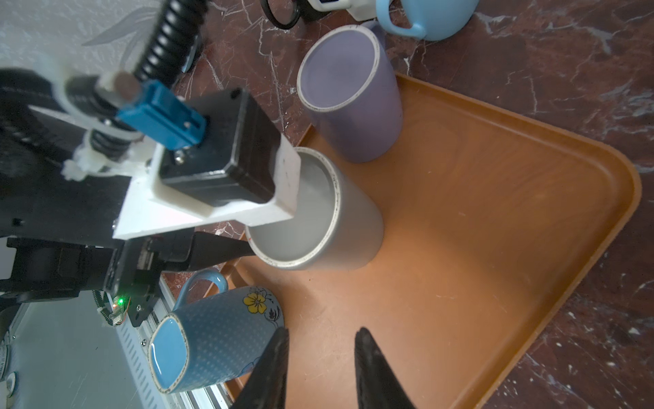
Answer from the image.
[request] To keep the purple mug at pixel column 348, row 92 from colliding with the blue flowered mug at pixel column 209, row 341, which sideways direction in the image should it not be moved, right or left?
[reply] Left.
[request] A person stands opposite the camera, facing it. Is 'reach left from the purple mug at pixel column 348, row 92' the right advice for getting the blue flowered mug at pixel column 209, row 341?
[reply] No.
